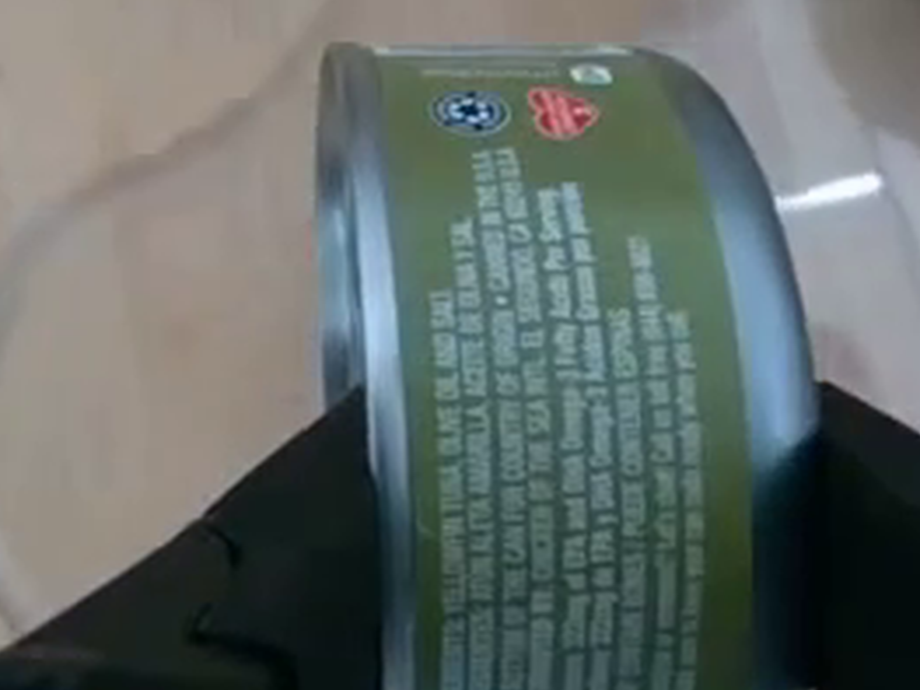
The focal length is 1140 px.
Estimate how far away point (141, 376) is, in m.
0.234
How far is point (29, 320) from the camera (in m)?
0.242
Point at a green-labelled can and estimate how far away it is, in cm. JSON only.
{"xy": [564, 422], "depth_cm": 8.3}
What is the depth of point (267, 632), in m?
0.061
